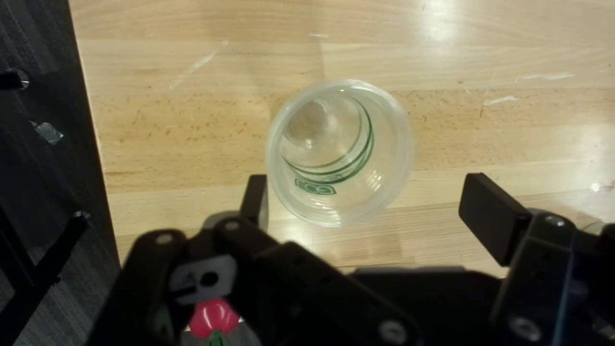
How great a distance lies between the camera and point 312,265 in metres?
0.088

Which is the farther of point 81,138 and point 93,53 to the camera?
point 81,138

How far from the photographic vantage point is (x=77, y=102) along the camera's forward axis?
101.1cm

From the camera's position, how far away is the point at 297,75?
11.82 inches

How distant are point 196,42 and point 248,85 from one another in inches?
1.99

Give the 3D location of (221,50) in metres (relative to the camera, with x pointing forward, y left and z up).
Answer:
(0.280, 0.069, 0.098)

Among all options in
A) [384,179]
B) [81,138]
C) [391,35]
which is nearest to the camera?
[391,35]

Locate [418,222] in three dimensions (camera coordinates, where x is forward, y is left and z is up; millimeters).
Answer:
(392, -122, -53)

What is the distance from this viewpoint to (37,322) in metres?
1.175

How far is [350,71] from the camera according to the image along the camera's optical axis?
0.310 meters

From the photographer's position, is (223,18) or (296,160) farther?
(296,160)

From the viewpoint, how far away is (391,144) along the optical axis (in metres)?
0.346

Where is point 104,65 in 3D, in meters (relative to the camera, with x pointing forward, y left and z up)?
(0.266, 0.153, 0.082)

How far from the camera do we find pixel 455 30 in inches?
12.66

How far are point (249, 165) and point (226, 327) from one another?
0.482ft

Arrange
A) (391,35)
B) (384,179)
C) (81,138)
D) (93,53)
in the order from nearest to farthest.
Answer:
(93,53)
(391,35)
(384,179)
(81,138)

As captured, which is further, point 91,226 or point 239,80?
point 91,226

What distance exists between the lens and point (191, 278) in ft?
0.327

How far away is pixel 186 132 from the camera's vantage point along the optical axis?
293 mm

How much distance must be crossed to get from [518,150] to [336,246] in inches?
9.06

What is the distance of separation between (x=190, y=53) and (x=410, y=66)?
191 mm

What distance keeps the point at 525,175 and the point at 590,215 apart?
0.124 metres

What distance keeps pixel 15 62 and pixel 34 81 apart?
0.199 ft
